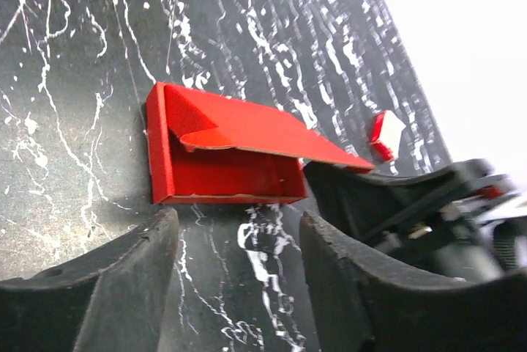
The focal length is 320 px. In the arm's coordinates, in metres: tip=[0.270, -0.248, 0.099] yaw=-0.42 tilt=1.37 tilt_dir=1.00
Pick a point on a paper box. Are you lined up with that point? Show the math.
Paper box: at (228, 143)
Going straight down, the gripper lands at: (163, 248)
Gap right in the image ≈ -0.003 m
Gap up in the image ≈ 0.041 m
Image right, in the arm's axes = (cos(yaw), sin(yaw)) = (cos(-0.42), sin(-0.42)) = (0.913, -0.408)
Image up, in the arm's axes = (-sin(yaw), cos(yaw)) = (0.408, 0.913)
Move = gap right × image right + gap up × image up = -0.003 × (0.913, -0.408) + 0.041 × (0.408, 0.913) = (0.014, 0.039) m
Goal = tip + move = (0.270, -0.248) + (0.014, 0.039) = (0.284, -0.209) m
Length of the move = √(0.014² + 0.039²) = 0.041 m
Lined up (within 0.02 m)? 0.041 ≥ 0.02, so no
